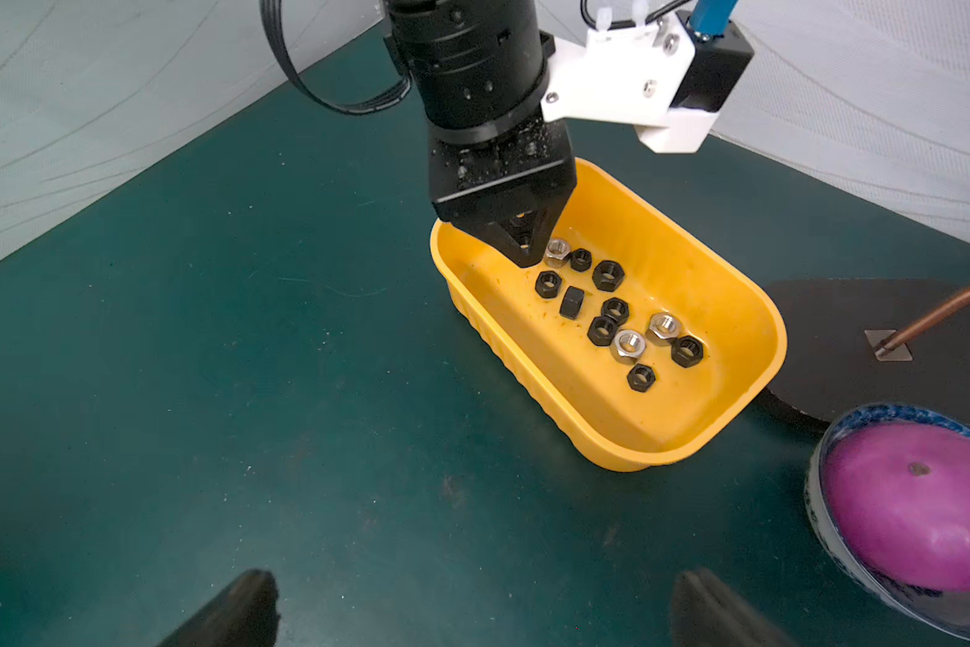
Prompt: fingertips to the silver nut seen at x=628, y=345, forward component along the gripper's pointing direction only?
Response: 25.5 cm.

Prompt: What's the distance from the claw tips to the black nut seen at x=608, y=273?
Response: 33.6 cm.

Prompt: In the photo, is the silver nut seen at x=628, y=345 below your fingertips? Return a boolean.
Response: False.

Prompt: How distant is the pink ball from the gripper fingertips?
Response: 26.9 cm.

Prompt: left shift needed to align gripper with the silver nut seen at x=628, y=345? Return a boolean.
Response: False

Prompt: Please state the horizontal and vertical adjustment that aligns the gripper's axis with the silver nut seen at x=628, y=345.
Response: 13.5 cm to the right, 5.5 cm down.

